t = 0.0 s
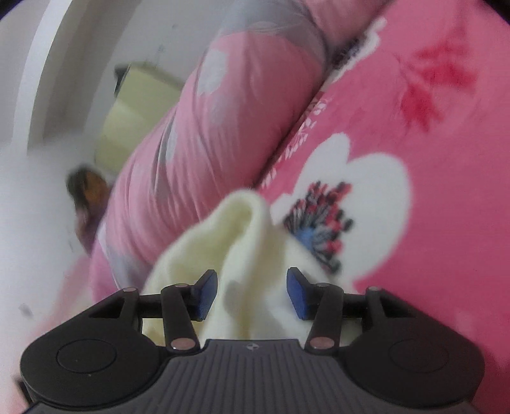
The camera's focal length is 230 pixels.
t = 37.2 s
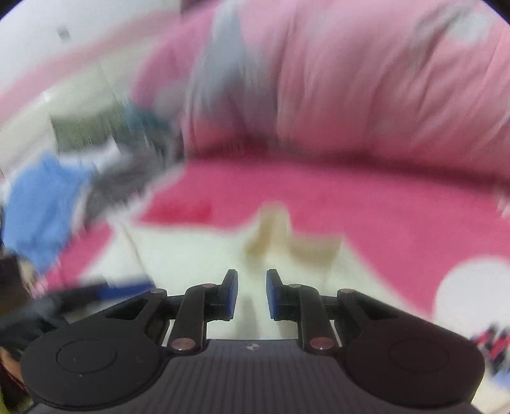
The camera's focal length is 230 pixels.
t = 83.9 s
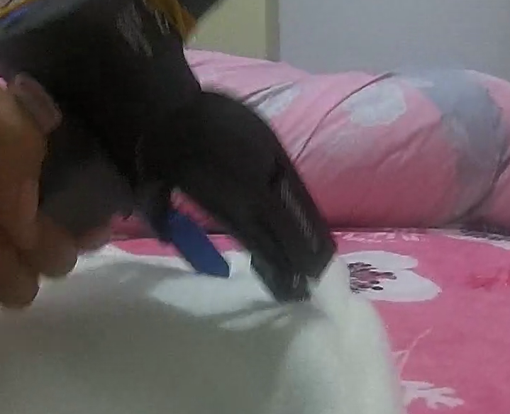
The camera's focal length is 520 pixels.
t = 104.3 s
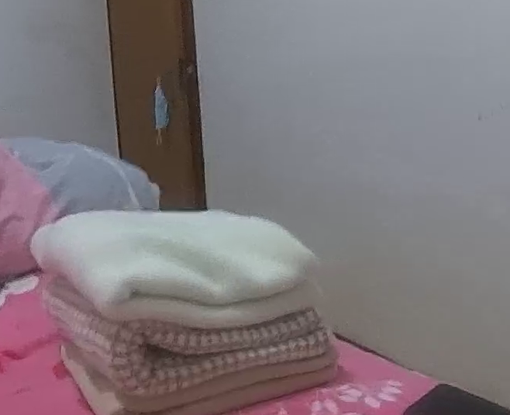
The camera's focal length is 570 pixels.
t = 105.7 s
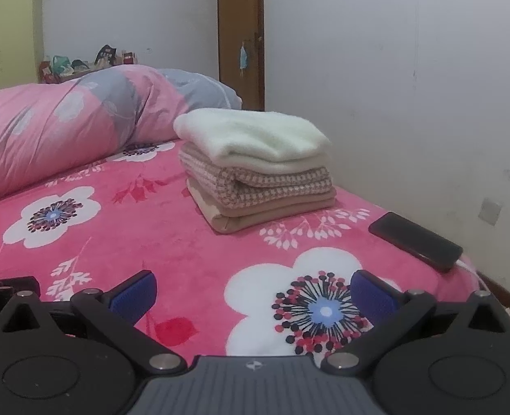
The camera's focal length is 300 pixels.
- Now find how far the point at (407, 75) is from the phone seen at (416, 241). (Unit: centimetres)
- roughly 91.5 cm
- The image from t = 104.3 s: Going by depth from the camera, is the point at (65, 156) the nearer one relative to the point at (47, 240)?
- no
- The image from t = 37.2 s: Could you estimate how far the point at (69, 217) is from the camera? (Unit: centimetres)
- Maybe 34.8 cm.
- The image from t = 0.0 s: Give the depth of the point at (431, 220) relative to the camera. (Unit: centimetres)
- 9.5 cm or so.
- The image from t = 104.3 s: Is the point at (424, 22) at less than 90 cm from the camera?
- no
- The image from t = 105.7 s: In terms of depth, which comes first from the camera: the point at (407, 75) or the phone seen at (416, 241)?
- The phone seen at (416, 241) is closer.
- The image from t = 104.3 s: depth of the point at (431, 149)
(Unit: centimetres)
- Roughly 131.0 cm.
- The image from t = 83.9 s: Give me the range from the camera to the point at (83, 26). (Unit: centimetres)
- 14.2 cm.
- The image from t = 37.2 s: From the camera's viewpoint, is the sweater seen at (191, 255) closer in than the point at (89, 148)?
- yes
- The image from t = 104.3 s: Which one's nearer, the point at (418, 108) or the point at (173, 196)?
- The point at (418, 108) is the nearer one.
